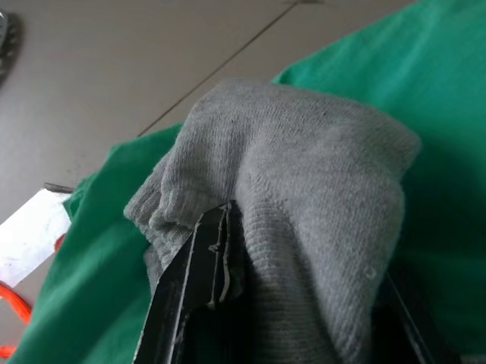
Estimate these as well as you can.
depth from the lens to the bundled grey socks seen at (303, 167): 0.070 m
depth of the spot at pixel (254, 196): 0.076 m
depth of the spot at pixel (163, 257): 0.107 m
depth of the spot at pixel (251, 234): 0.068 m
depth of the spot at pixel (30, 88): 0.232 m
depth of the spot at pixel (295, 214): 0.067 m
